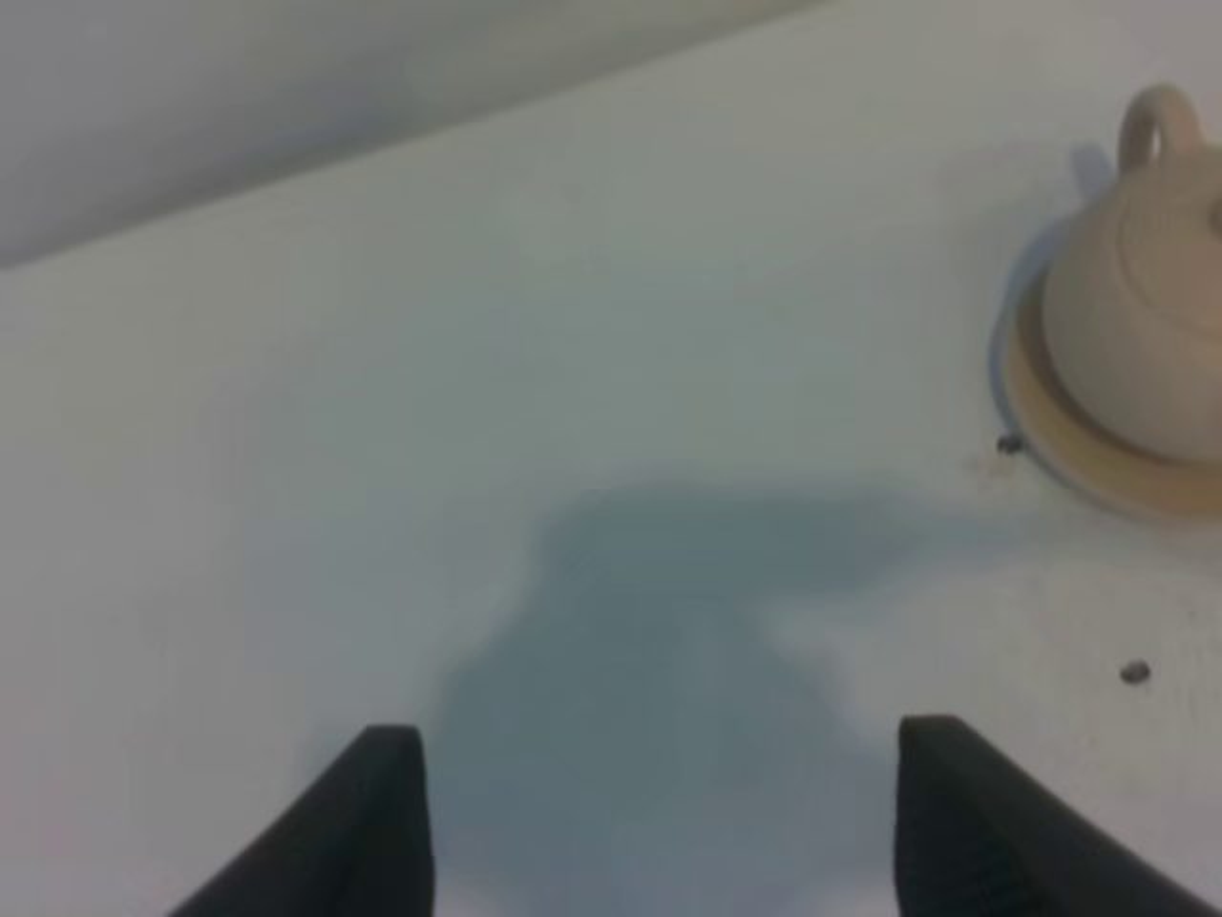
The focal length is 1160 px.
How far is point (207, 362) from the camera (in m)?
0.449
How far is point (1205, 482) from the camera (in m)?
0.333
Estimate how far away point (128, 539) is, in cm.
41.4
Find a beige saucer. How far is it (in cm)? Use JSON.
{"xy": [1142, 486], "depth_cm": 33.8}
